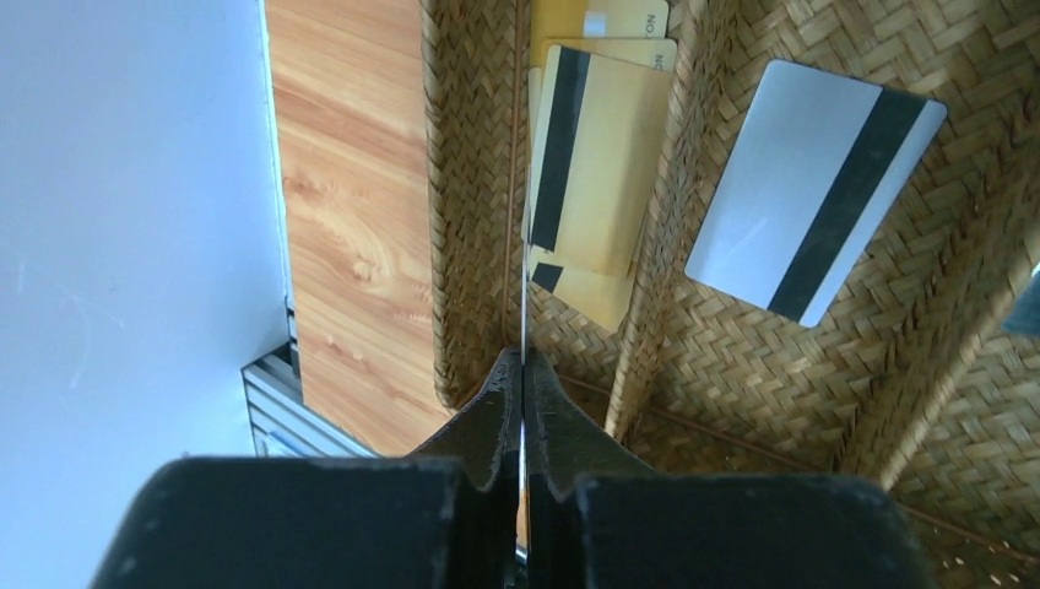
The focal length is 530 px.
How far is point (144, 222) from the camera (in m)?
0.330
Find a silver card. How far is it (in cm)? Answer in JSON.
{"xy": [803, 196], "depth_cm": 18.7}
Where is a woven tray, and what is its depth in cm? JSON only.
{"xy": [459, 221], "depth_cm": 21.6}
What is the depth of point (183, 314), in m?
0.389
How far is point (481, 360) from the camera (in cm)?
26.5
